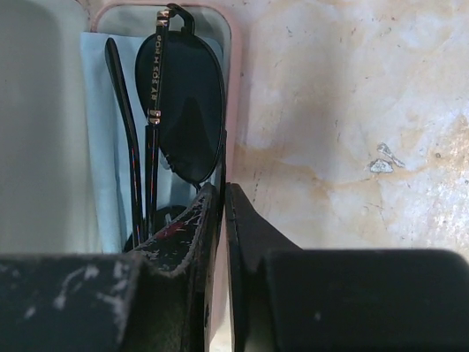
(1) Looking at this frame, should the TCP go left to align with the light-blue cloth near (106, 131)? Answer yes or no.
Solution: yes
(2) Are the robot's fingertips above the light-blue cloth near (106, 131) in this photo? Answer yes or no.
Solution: No.
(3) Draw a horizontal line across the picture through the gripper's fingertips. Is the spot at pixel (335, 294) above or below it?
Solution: The spot at pixel (335, 294) appears below the gripper's fingertips in the picture.
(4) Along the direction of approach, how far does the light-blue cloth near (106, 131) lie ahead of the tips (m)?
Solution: I'd say 0.027 meters.
